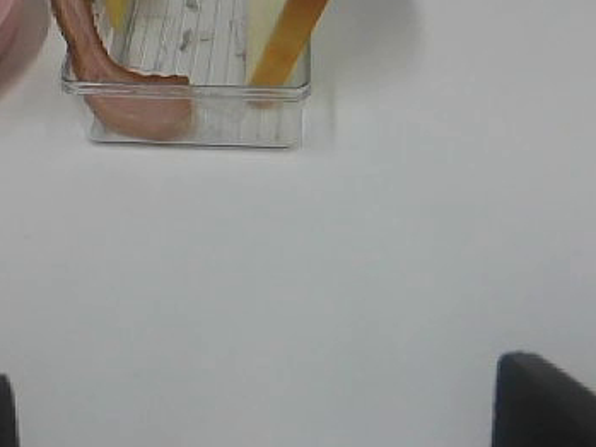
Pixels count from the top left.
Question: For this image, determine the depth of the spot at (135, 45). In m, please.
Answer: Roughly 0.527 m from the viewpoint.

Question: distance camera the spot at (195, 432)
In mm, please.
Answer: Maybe 371 mm.

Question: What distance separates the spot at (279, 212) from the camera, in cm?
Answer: 44.9 cm from the camera.

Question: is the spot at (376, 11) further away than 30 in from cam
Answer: nope

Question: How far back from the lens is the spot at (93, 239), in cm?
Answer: 43.3 cm from the camera.

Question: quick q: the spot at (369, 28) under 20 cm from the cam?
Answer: nope

